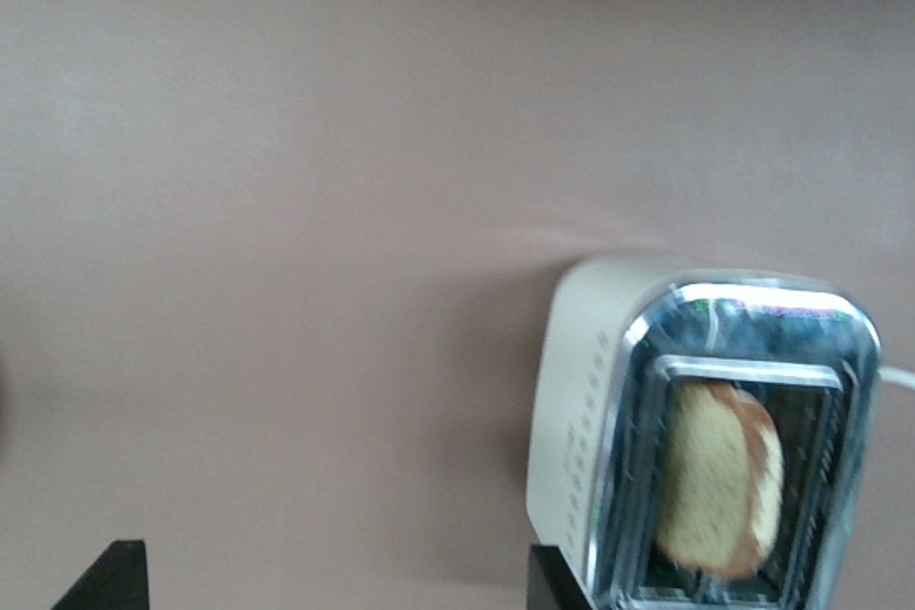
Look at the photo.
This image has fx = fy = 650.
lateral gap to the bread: 7.7 inches to the right
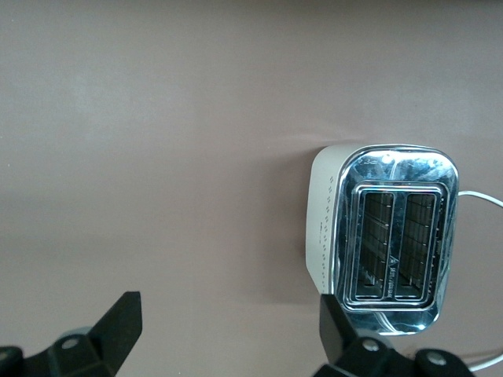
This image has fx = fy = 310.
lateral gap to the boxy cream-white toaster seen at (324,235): 4.3 inches to the right
